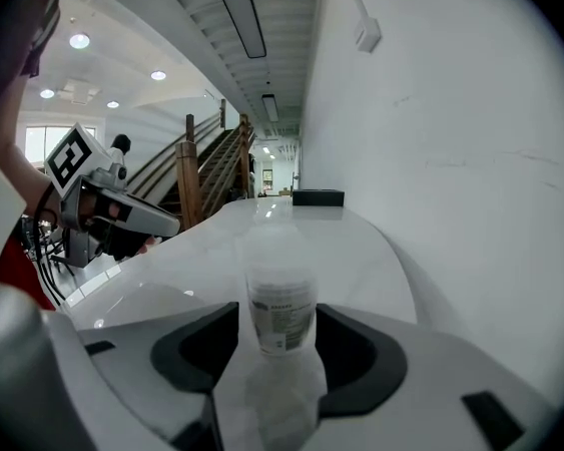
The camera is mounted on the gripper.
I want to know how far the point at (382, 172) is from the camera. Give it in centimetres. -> 35.9 cm from the camera.
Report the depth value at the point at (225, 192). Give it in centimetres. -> Close to 244.0 cm.
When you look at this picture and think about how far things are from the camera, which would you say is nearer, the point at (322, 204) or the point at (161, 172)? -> The point at (322, 204), I think.
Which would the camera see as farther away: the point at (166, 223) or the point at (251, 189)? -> The point at (251, 189) is more distant.
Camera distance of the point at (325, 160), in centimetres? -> Looks like 104.7 cm.
